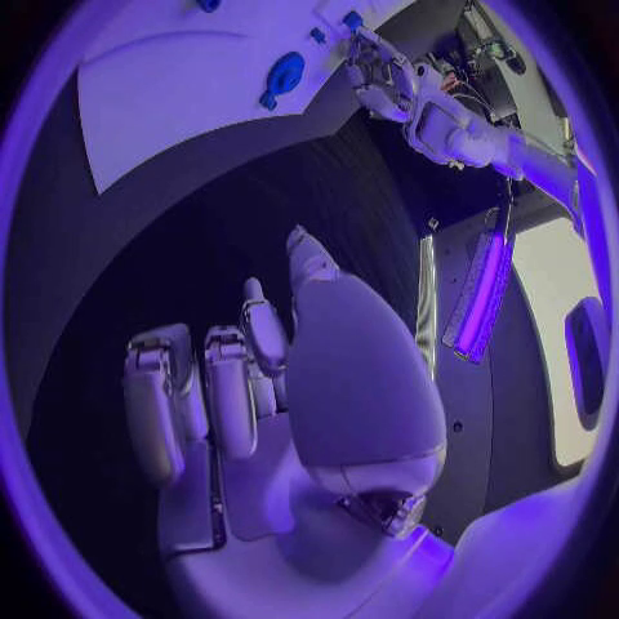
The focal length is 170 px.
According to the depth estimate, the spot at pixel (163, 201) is 19.1 centimeters from the camera.
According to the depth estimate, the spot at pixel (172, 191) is 19.4 centimeters from the camera.
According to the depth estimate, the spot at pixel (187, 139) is 14.5 centimeters from the camera.
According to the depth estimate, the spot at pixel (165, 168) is 14.9 centimeters from the camera.
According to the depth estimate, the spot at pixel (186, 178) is 20.3 centimeters from the camera.
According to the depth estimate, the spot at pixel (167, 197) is 19.3 centimeters from the camera.
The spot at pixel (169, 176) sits 16.6 centimeters from the camera.
